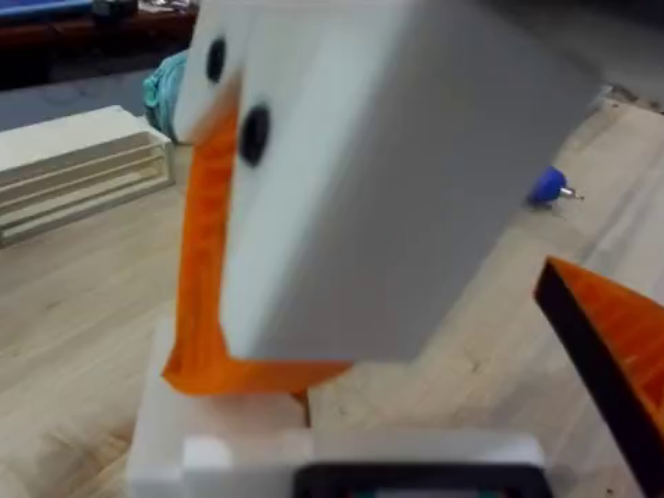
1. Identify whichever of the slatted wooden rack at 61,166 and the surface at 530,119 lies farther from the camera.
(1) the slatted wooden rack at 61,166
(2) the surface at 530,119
(1) the slatted wooden rack at 61,166
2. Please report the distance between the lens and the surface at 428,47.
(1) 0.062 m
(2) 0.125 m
(1) 0.062 m
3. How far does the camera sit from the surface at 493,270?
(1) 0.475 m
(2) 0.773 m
(1) 0.475 m
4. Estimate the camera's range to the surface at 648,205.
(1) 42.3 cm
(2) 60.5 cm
(2) 60.5 cm
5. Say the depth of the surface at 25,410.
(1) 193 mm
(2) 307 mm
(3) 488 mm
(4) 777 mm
(2) 307 mm
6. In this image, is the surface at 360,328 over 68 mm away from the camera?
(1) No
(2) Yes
(2) Yes
